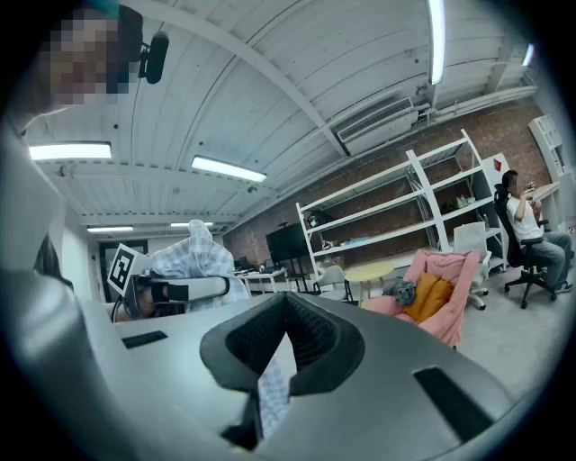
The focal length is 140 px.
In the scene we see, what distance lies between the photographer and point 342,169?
2.56 meters

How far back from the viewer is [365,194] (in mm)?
2305

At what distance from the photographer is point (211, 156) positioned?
1.85m

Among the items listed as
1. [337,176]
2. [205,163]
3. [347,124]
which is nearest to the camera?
[205,163]

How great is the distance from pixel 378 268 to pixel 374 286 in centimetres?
92.7

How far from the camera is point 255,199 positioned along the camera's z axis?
13.030 feet

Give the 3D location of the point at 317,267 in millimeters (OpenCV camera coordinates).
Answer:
(509, 684, 2291)

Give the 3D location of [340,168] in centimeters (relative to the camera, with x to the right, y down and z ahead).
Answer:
(109.0, -124.3, 258.0)

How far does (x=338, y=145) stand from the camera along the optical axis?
2.10 metres

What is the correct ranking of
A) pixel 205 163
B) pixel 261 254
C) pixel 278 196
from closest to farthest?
pixel 205 163, pixel 278 196, pixel 261 254

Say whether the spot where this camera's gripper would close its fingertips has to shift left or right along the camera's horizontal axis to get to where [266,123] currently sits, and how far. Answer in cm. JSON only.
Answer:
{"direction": "left", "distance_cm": 28.1}

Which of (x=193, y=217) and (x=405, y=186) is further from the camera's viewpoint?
(x=193, y=217)

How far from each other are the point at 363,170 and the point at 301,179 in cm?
146.1

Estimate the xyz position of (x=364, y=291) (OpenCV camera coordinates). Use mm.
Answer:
(1298, 1057, 1998)

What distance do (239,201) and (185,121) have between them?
2743 mm

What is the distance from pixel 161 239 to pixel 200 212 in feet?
7.86

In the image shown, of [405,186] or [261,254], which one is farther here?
[261,254]

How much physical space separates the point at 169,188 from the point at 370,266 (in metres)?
3.75

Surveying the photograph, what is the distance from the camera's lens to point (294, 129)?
176.8 cm

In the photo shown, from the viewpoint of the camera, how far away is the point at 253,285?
4492 mm

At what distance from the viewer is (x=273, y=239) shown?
3.21 metres

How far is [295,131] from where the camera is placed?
1.82 m

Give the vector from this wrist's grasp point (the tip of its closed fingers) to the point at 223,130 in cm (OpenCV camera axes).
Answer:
(-84.5, -136.0, 136.1)

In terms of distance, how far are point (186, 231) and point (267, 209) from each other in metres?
3.52

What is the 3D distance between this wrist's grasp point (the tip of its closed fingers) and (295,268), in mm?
3117

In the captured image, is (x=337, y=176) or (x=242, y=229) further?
(x=242, y=229)

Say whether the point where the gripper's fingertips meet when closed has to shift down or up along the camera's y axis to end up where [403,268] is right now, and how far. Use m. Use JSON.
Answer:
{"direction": "down", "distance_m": 0.633}
